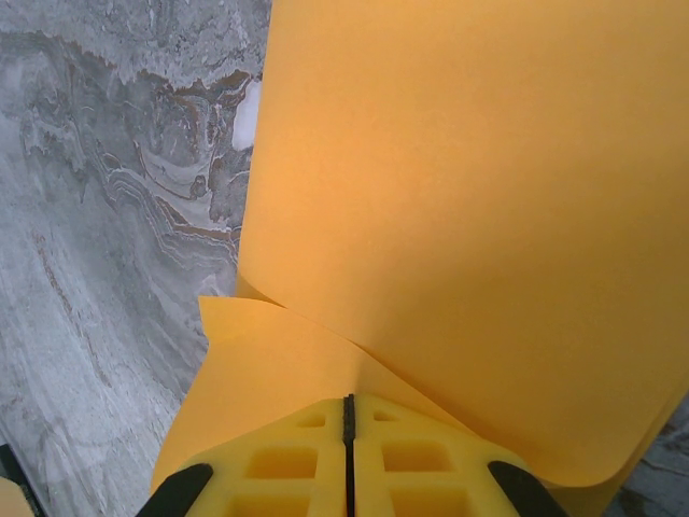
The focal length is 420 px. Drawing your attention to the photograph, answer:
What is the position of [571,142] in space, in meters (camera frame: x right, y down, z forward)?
(0.033, -0.017, 0.061)

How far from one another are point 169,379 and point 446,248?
128 millimetres

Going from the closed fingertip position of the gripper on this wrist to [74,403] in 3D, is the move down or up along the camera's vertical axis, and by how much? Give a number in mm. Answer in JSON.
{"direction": "down", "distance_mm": 50}

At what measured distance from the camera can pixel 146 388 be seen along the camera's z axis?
174 mm

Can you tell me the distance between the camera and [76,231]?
20.5 cm

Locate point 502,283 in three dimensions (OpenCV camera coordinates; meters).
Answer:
(0.027, 0.004, 0.071)

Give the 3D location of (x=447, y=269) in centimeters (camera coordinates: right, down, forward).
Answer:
(1.9, 0.2, 7.7)

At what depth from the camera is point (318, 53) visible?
90mm

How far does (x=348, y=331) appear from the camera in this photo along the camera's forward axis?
0.095 metres

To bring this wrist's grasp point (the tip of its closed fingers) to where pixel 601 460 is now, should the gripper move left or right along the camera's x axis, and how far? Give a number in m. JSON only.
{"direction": "right", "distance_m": 0.039}

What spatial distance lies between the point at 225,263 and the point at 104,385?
134mm

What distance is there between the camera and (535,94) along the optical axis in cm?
6.3

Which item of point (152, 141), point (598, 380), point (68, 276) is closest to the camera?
point (598, 380)

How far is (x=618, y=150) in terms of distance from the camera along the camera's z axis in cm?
5.8

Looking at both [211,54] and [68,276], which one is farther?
[68,276]

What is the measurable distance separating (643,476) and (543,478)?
0.59 inches

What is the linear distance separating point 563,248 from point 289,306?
6.5 cm

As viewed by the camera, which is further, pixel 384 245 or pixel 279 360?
pixel 279 360

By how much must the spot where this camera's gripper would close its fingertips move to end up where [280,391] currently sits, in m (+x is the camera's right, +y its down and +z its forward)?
(-0.018, 0.000, 0.018)

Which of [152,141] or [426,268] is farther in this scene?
[152,141]

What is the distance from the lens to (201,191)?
12.7cm

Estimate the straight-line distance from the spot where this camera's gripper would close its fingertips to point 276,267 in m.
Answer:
0.041

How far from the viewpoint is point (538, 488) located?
57 millimetres

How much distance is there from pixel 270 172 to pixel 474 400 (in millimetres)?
69

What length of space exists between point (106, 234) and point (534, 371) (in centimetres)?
17.8

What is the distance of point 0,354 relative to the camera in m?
0.378

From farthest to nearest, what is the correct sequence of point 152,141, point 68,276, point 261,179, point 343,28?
1. point 68,276
2. point 152,141
3. point 261,179
4. point 343,28
